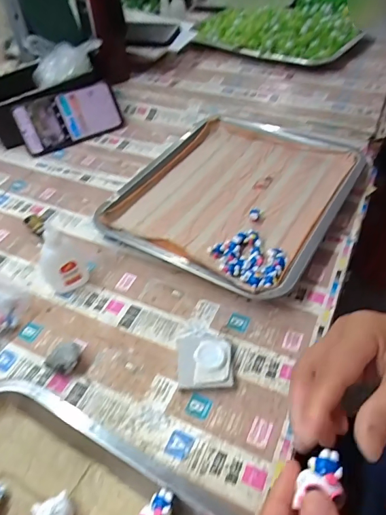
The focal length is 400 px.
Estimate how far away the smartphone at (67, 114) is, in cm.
65.6
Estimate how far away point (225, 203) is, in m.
0.540
